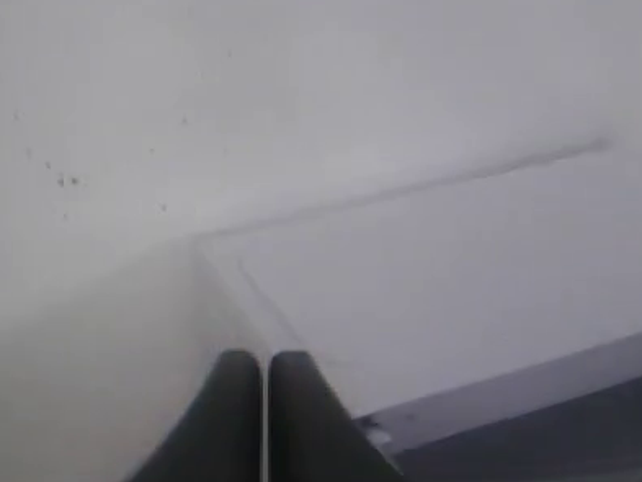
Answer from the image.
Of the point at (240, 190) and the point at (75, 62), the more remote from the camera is the point at (240, 190).
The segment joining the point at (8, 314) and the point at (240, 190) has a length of 7.5 inches.
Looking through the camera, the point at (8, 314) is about 22.5 inches away.
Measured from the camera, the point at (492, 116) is 25.8 inches away.
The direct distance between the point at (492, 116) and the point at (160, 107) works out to 10.6 inches.
